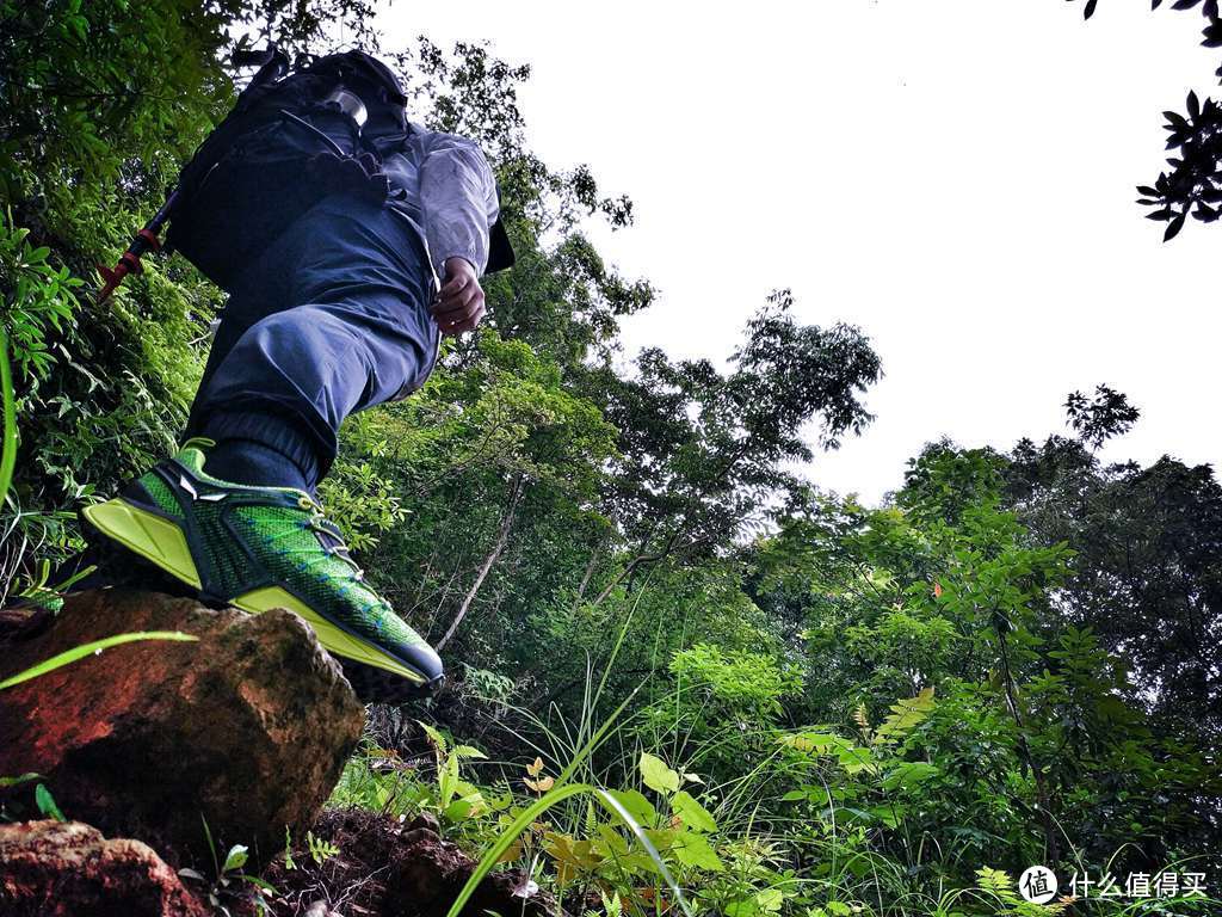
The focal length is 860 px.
* **approx. length of the green knit shoe upper (cm):** 27
* **the shoe sole longest visible dimension (cm):** 29
* **the green knit shoe upper est. width (cm):** 10
* **the pant cuff seen at (267, 438) to the shoe sole seen at (259, 601) straight line (cm):** 13
